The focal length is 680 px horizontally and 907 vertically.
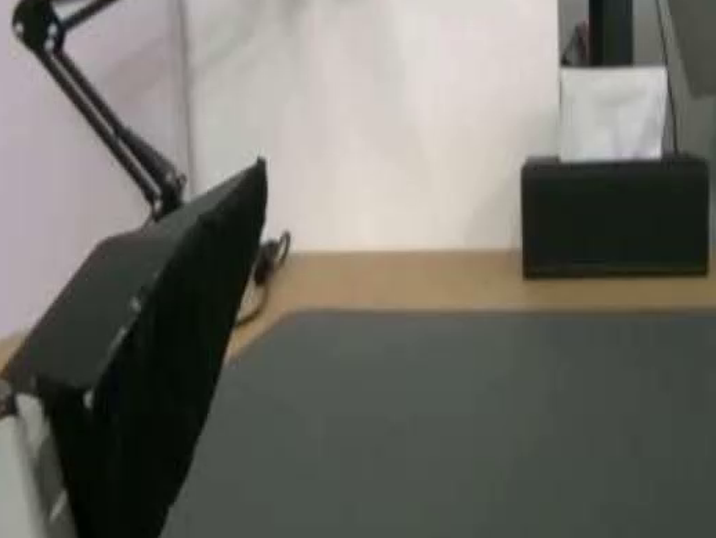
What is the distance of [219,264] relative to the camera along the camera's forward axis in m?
0.120

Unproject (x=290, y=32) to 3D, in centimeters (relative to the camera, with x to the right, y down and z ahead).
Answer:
(-9.1, -24.9, 95.6)

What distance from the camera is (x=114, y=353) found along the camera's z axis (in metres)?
0.092

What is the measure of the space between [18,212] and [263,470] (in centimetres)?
83.2

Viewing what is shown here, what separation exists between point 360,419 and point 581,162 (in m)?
0.409

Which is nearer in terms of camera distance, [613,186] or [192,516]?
[192,516]

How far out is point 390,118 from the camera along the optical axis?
3.037 ft

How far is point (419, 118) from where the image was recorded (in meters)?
0.912

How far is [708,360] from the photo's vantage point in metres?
0.472

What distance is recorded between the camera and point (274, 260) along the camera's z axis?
0.852m

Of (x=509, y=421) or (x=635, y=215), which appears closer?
(x=509, y=421)

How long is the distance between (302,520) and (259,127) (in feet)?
2.266

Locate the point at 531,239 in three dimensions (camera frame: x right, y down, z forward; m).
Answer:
(0.191, -0.023, 0.720)

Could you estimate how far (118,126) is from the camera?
2.730 feet

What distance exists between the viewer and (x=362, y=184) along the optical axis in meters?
0.951

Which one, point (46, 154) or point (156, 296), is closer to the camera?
point (156, 296)

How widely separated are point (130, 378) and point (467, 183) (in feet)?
2.735

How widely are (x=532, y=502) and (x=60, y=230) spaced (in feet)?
2.983

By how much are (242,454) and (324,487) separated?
6.6 cm

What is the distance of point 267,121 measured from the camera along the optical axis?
0.985m

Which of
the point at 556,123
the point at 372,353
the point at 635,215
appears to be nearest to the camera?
the point at 372,353

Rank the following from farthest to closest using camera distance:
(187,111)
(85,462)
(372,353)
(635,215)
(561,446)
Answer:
(187,111), (635,215), (372,353), (561,446), (85,462)

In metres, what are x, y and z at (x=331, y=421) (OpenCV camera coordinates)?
(-0.015, 0.074, 0.453)
